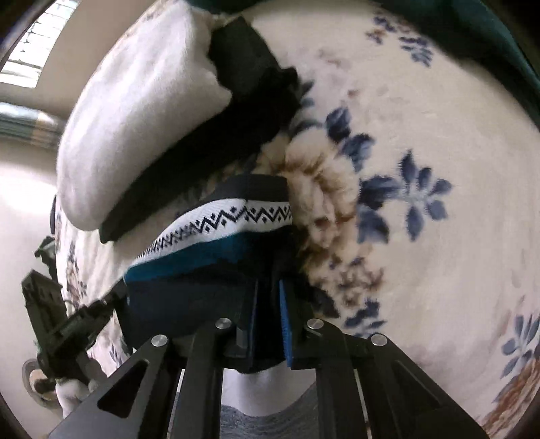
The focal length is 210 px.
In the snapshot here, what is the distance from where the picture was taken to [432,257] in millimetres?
101

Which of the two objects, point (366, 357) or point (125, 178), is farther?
point (125, 178)

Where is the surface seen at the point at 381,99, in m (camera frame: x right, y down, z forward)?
(0.088, -0.102, 0.120)

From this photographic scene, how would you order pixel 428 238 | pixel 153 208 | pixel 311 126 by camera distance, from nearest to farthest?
pixel 428 238 → pixel 311 126 → pixel 153 208

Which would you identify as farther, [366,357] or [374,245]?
[374,245]

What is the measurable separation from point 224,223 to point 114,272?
271 mm

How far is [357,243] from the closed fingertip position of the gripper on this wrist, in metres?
0.062

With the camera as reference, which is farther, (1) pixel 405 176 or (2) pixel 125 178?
(2) pixel 125 178

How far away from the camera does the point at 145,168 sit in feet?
0.547

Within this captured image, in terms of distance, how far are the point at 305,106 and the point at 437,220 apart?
0.424 ft

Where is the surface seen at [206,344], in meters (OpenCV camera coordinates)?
(-0.021, 0.038, 0.060)

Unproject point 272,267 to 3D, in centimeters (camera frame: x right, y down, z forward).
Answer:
(0.2, 2.0, 10.9)

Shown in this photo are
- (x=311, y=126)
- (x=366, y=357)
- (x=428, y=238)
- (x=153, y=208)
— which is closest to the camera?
(x=366, y=357)

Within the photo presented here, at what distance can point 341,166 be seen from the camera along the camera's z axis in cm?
13.1

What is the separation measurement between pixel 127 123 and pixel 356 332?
238 mm

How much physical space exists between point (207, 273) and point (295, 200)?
2.95 inches

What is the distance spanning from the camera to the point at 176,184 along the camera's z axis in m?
0.178

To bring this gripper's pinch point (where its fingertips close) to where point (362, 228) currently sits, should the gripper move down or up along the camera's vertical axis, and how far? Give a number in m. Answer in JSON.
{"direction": "up", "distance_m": 0.038}

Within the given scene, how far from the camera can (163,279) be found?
0.399 feet

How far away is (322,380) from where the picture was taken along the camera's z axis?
4.6 centimetres

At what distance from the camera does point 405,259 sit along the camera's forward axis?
0.357ft

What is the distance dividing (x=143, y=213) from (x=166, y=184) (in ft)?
0.192

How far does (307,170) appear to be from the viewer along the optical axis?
0.140 m

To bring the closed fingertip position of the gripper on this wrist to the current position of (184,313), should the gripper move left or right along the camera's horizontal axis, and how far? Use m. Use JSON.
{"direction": "left", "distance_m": 0.055}

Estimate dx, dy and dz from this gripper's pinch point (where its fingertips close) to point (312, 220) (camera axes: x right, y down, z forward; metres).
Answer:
(0.028, -0.043, 0.006)

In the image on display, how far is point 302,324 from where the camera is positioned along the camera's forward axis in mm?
73

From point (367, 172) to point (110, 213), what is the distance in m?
0.272
